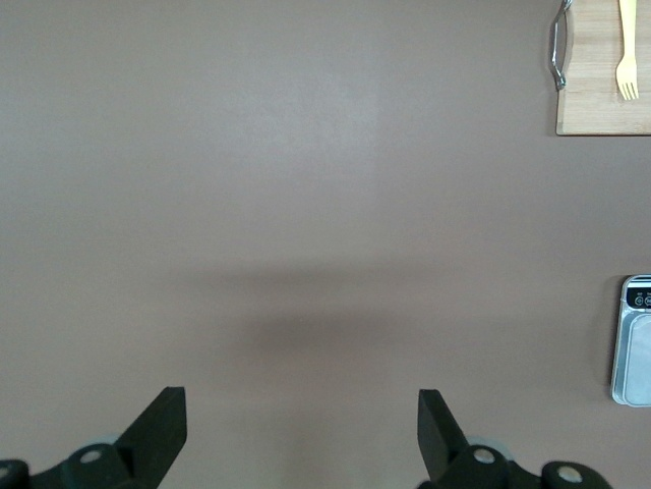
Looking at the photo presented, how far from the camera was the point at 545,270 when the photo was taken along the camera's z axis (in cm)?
58.3

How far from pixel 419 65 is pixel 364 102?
0.089 metres

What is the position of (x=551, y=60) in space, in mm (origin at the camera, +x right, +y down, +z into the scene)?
(305, -257, 534)

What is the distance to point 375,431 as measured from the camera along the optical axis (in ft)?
2.031

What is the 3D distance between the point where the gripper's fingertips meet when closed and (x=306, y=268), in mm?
412

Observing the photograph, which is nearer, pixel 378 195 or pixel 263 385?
pixel 378 195

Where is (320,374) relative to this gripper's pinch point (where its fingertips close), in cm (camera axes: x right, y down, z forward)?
(-0.2, 12.9, 43.7)

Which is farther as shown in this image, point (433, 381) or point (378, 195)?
point (433, 381)

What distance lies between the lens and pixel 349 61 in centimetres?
52.9

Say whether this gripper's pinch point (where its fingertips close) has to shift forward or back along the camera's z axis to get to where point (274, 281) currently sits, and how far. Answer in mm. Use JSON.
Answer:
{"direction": "forward", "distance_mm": 412}

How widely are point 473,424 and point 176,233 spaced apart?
21.30 inches

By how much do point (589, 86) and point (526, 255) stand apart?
245 millimetres

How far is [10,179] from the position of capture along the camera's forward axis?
0.544 meters

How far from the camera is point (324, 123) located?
0.541 m

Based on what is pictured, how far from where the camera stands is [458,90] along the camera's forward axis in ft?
1.766

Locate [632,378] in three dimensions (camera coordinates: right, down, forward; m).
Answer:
(0.450, 0.192, 0.579)

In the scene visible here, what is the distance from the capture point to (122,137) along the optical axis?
1.765 ft

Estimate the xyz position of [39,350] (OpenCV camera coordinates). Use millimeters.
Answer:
(-434, 153, 585)

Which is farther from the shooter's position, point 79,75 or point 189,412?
point 189,412

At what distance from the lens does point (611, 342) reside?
1.980 feet

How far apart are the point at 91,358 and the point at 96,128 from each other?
1.099ft

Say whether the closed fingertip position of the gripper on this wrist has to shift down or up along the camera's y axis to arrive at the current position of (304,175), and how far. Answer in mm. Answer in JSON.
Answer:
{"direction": "up", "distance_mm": 165}

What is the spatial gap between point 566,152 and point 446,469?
57.2cm

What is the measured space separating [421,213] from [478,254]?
10.5 centimetres

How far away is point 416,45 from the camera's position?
1.730 ft
